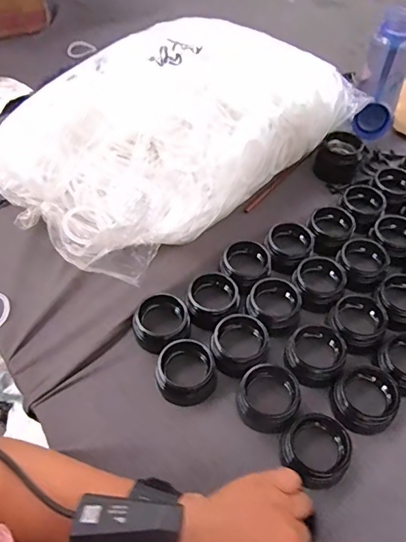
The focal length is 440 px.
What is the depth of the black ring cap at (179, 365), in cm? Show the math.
Opposite edges: (185, 338), (185, 407)
True span ≈ 7.5 cm
Apparent span = 407 − 338 = 69 px
Depth = focal length × true span / apparent span = 440 × 7.5 / 69 = 47.8 cm
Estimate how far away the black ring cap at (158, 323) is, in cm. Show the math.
Opposite edges: (159, 294), (158, 354)
True span ≈ 7.0 cm
Apparent span = √((159 − 158)² + (354 − 294)²) = 60 px
Depth = focal length × true span / apparent span = 440 × 7.0 / 60 = 51.3 cm
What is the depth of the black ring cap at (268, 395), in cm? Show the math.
Opposite edges: (268, 363), (268, 434)
True span ≈ 7.4 cm
Apparent span = 434 − 363 = 71 px
Depth = focal length × true span / apparent span = 440 × 7.4 / 71 = 45.9 cm
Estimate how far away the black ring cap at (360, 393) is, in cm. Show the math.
Opposite edges: (329, 400), (400, 400)
True span ≈ 7.5 cm
Apparent span = 400 − 329 = 71 px
Depth = focal length × true span / apparent span = 440 × 7.5 / 71 = 46.5 cm
